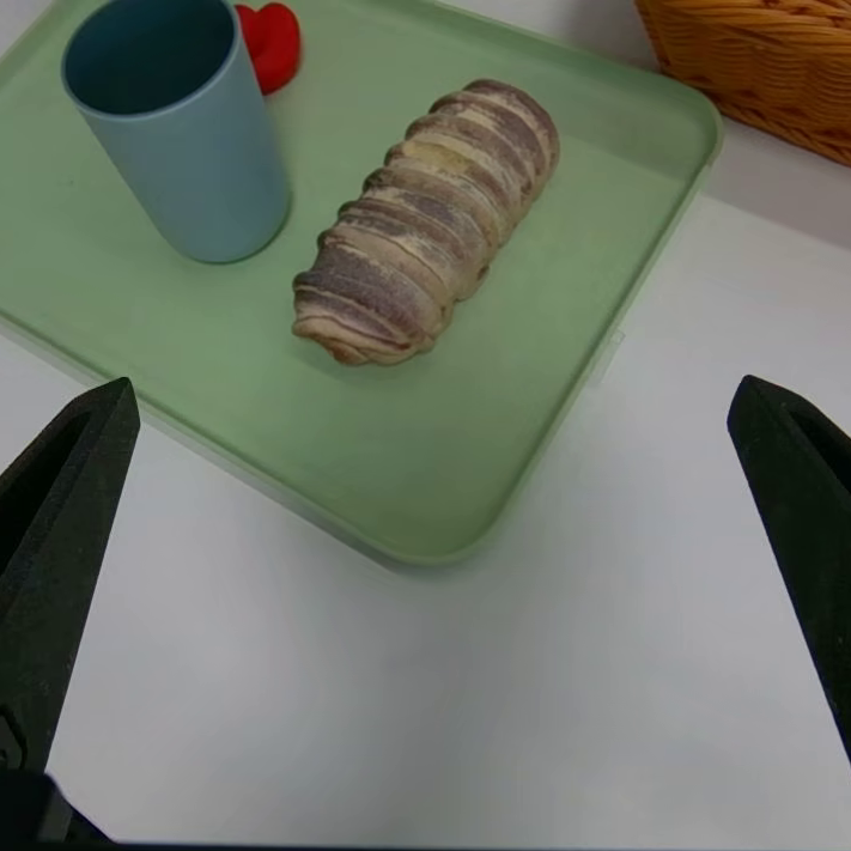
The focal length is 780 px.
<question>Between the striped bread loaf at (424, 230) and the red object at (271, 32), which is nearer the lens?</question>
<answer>the striped bread loaf</answer>
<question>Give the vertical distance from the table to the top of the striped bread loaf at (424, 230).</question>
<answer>45 millimetres</answer>
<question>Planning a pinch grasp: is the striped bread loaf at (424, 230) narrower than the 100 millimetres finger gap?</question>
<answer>yes</answer>
